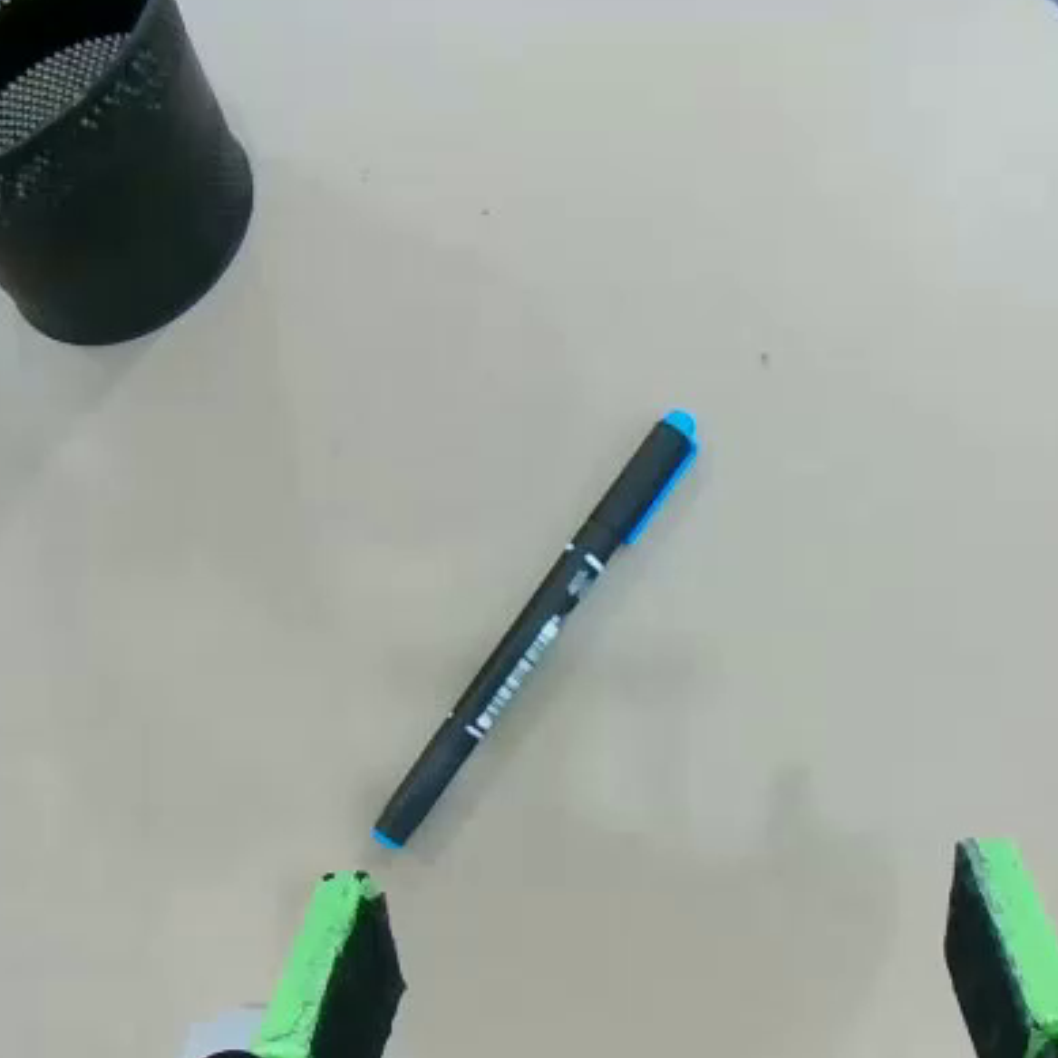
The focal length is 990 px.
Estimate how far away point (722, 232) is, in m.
0.262
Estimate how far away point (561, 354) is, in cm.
25.3
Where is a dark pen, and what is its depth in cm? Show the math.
Location: (662, 461)
Opposite edges: (382, 843), (691, 419)
Span in the image = √((691 − 382)² + (843 − 419)²) = 525 px
Actual span ≈ 13.1 cm
Depth = focal length × actual span ÷ span in the image = 990 × 13.1 ÷ 525 = 24.7 cm
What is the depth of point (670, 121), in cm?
26.3
